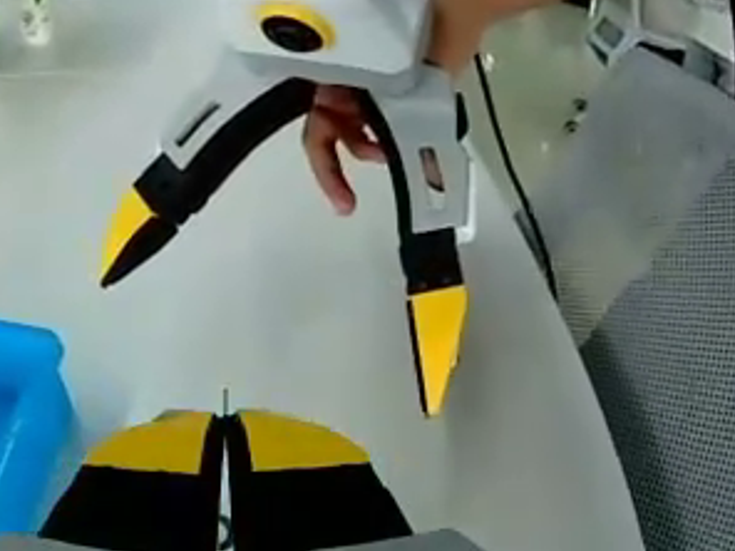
Please report the distance between the lens and pixel (438,281). (Unit: inches) 7.9 inches
please estimate depth for pixel (88,237)
(Unit: inches) 12.8 inches
Order pixel (445,353) and pixel (545,306) by distance to the camera: which is closest? pixel (445,353)
Which has the larger depth value, pixel (631,199) or pixel (418,207)? pixel (631,199)
Quick one: depth of pixel (214,207)? (Unit: inches) 14.5 inches
What is the true 3D distance from pixel (214,207) to pixel (438,281)? (Unit: inches) 8.8 inches
What's the length of the vector from pixel (445,353) to pixel (418,207)? (Unit: inches) 2.2 inches
how far is it pixel (545,306) to pixel (631,199)
(Unit: inches) 3.6 inches
